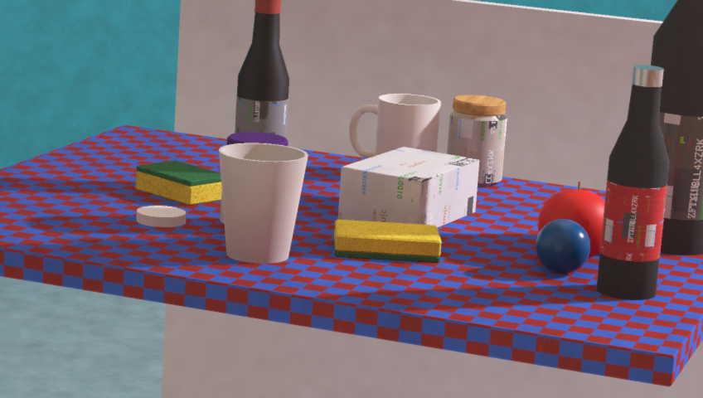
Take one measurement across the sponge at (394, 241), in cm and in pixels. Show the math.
Physical size ≈ 11.2 cm
Endpoints: (334, 238), (440, 244)
Apparent size = √((440 - 334)² + (244 - 238)²) = 106 px
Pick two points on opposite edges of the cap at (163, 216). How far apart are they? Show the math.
Physical size ≈ 5.4 cm
Endpoints: (136, 216), (186, 216)
Apparent size = 186 - 136 = 50 px
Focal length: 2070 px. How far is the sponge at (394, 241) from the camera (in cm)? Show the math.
Distance from the camera = focal length · physical size / apparent size = 2070 · 11.2 / 106 = 218.7 cm
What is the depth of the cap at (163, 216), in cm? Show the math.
Distance from the camera = focal length · physical size / apparent size = 2070 · 5.4 / 50 = 223.6 cm
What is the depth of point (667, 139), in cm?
224.6
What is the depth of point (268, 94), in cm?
237.2
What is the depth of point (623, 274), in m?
2.07
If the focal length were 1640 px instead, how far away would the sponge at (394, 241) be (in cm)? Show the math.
Distance from the camera = focal length · physical size / apparent size = 1640 · 11.2 / 106 = 173.3 cm
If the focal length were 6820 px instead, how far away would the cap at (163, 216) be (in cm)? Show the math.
Distance from the camera = focal length · physical size / apparent size = 6820 · 5.4 / 50 = 736.6 cm
